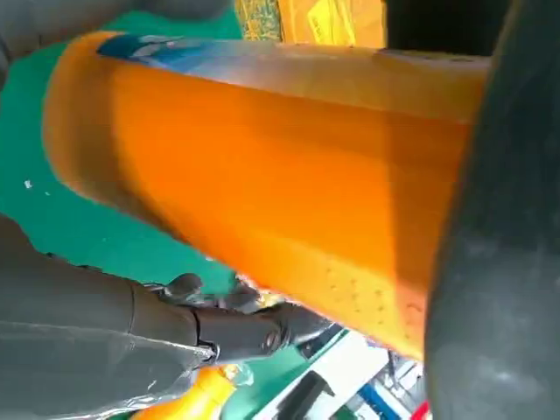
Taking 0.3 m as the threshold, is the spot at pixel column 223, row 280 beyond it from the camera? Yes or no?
yes

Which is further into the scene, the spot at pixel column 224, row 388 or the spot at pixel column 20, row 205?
spot at pixel column 224, row 388

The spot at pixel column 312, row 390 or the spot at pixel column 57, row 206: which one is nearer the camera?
spot at pixel column 57, row 206

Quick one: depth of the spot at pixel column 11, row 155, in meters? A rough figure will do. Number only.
0.22

